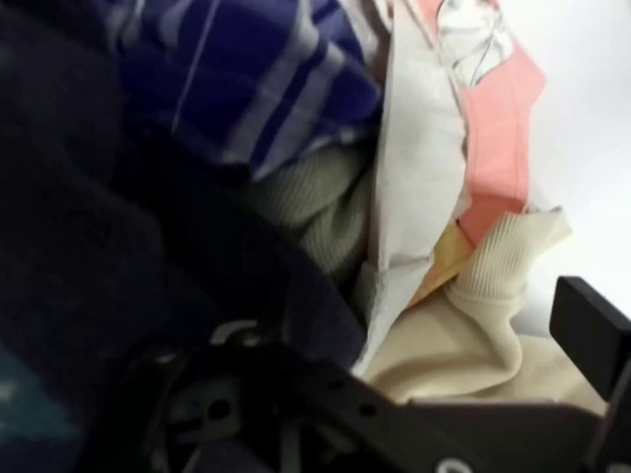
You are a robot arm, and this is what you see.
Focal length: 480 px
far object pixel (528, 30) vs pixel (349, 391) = pixel (528, 30)
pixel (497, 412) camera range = 4 inches
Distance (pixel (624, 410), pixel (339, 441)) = 2 inches
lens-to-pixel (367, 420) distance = 3 inches
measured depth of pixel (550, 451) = 3 inches
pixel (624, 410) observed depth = 3 inches
